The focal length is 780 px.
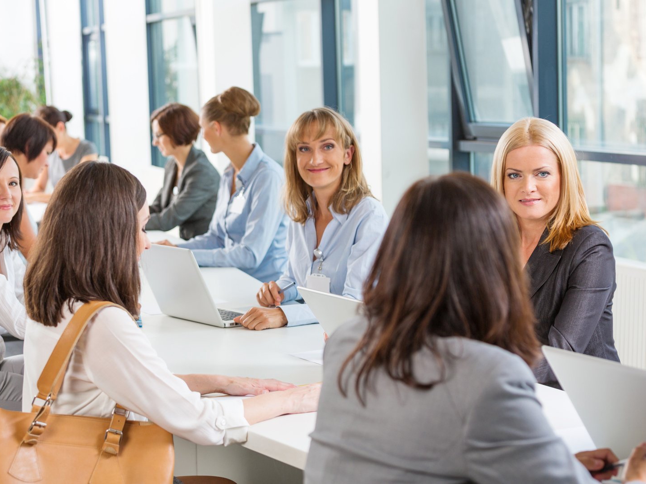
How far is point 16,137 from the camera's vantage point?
168 inches

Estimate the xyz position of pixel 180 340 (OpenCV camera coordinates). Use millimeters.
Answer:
(-428, 294, 2351)

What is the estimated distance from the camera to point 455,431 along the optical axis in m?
0.96

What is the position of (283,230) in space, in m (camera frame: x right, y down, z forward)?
(-0.18, -0.05, 3.61)

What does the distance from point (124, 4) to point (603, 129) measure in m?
5.65

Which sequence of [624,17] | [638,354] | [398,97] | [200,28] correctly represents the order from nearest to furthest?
[638,354] < [624,17] < [398,97] < [200,28]

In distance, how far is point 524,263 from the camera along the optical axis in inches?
81.5

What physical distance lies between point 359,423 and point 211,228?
2.92 m

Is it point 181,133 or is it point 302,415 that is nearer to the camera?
point 302,415

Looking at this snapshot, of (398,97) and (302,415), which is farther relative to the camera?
(398,97)

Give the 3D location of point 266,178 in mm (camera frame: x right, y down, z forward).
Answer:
(-250, -281, 3494)

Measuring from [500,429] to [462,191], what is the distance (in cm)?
31

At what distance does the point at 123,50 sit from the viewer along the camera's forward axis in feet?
25.8

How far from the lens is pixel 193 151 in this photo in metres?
4.46

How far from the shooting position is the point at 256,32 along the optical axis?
20.9ft

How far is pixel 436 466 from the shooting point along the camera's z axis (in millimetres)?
986

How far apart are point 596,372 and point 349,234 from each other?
142cm

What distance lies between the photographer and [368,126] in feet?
14.1

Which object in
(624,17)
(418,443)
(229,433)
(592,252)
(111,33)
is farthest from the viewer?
(111,33)

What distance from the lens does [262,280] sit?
3.59 m

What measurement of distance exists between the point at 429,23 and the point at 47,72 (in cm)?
686

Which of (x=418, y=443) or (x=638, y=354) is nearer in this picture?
(x=418, y=443)

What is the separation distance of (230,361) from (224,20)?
14.9 feet
